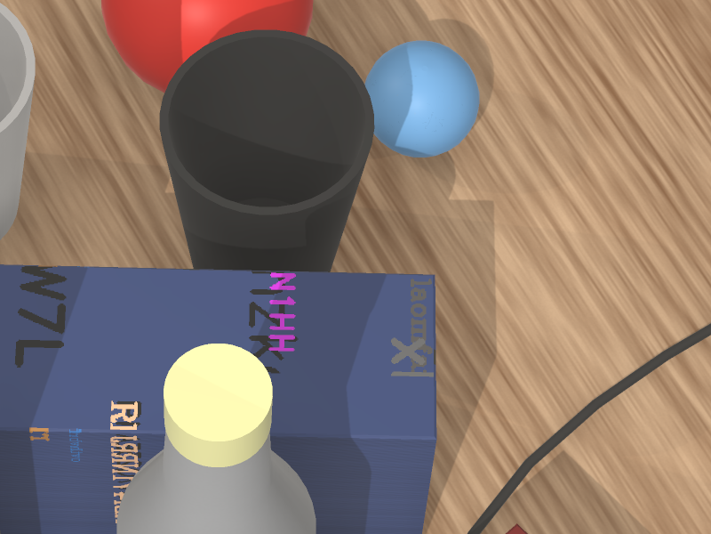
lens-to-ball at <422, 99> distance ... 114.5 centimetres
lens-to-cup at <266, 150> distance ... 114.0 centimetres
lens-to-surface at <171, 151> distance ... 106.4 centimetres
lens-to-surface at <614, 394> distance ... 113.3 centimetres
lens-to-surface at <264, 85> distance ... 110.9 centimetres
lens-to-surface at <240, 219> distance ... 106.0 centimetres
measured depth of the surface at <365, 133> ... 107.0 centimetres
